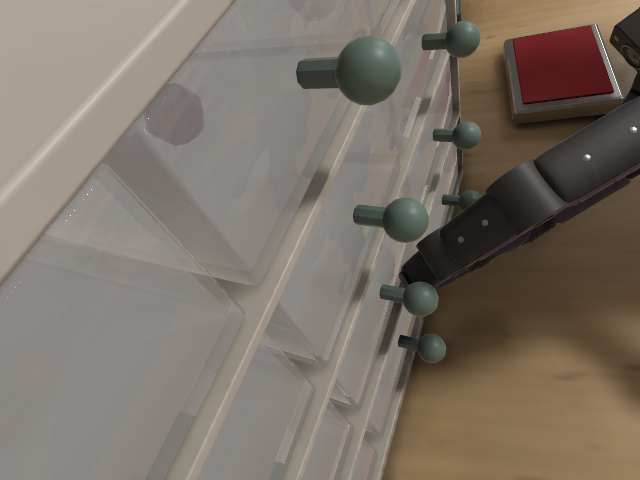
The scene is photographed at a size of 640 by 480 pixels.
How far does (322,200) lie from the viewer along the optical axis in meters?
0.10

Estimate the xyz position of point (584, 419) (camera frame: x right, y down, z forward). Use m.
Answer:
(0.115, 0.078, 0.186)

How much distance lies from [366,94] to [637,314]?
19.9 cm

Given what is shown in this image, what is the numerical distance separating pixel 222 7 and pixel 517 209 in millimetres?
103

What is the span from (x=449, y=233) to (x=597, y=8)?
0.32 metres

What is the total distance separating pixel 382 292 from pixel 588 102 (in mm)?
216

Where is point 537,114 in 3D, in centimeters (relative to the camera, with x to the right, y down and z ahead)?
(14.6, -8.4, 28.6)

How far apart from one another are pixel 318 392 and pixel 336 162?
0.214 ft

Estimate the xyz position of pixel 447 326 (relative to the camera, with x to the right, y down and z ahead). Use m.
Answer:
(0.068, 0.046, 0.228)

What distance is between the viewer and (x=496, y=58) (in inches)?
13.56

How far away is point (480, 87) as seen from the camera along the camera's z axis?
33.0 cm

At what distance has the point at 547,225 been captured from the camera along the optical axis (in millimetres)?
205

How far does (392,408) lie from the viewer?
0.21m

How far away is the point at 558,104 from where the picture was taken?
28.1 cm

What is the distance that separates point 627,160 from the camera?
0.407 feet

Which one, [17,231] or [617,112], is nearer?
[17,231]

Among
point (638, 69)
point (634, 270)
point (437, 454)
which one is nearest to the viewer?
point (638, 69)

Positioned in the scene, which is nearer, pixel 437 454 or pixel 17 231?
pixel 17 231

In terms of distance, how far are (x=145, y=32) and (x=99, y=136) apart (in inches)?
0.61

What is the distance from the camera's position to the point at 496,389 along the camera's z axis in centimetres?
20.3

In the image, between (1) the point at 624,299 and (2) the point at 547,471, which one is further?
(1) the point at 624,299

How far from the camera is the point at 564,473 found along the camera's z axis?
0.18 meters

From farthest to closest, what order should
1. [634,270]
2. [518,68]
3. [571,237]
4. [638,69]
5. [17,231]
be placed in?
[518,68], [571,237], [634,270], [638,69], [17,231]
